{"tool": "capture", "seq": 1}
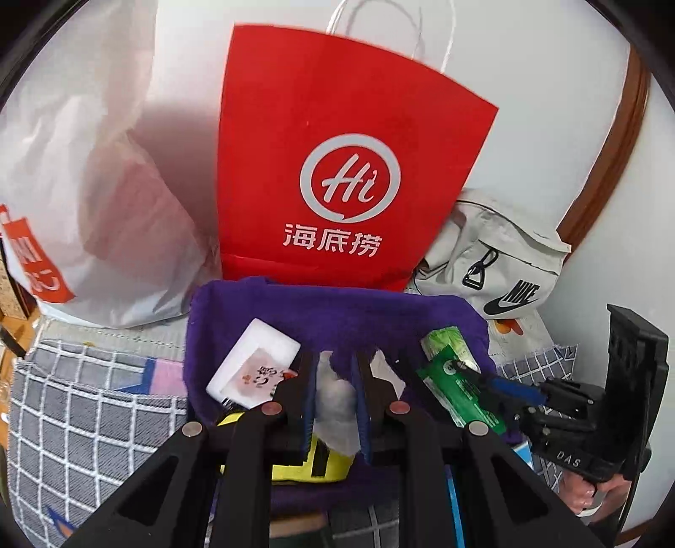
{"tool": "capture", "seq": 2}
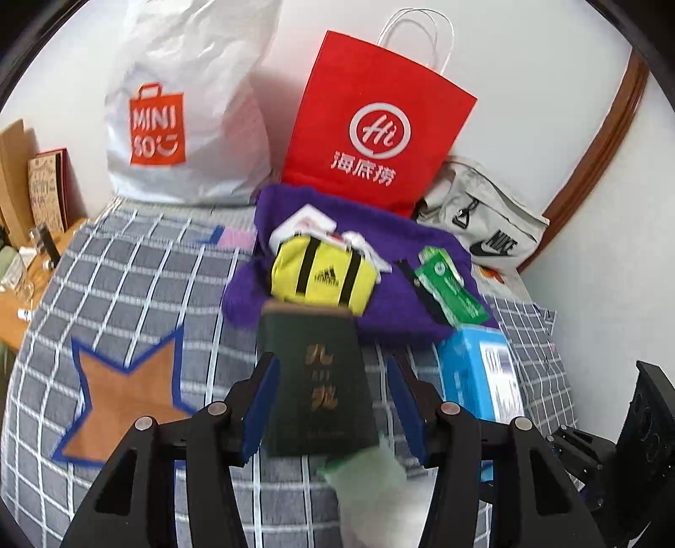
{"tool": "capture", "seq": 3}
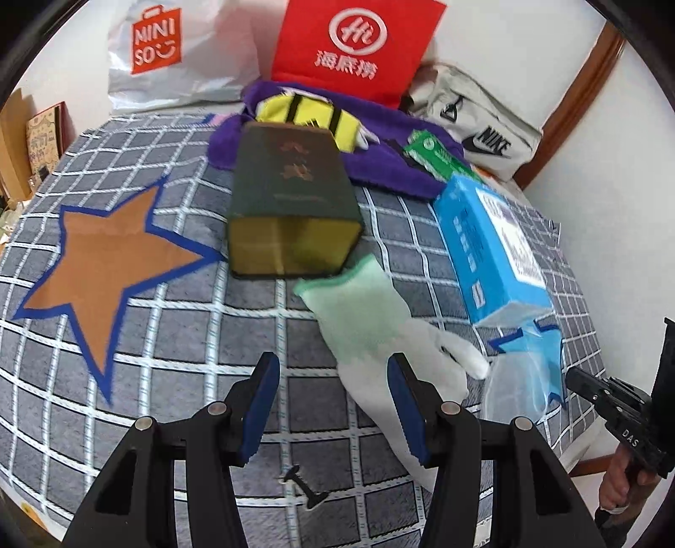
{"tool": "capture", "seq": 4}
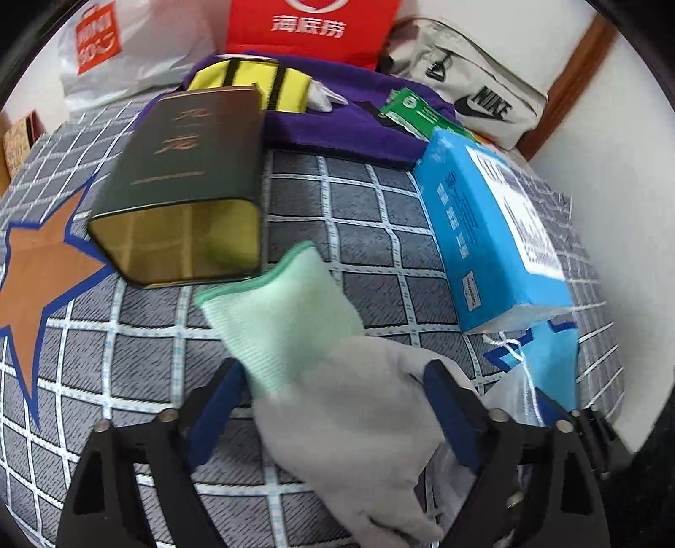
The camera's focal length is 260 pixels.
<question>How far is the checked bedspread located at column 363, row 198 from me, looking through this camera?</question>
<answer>18.3 cm</answer>
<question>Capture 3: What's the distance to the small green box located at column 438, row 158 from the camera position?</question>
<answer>30.9 cm</answer>
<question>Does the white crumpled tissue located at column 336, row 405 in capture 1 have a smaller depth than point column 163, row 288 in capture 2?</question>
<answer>yep</answer>
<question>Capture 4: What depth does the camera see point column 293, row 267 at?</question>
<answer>13.2 cm</answer>
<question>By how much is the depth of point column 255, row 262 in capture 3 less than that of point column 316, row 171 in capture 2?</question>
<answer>19.7 cm</answer>
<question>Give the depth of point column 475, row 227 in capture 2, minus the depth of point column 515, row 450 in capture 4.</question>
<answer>36.7 cm</answer>
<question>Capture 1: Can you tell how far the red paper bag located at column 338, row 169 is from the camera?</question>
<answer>19.2 cm</answer>
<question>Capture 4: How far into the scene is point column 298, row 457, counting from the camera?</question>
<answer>9.6 cm</answer>
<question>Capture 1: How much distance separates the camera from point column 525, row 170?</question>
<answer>33.4 cm</answer>
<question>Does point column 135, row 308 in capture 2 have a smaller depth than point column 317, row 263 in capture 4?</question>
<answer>nope</answer>
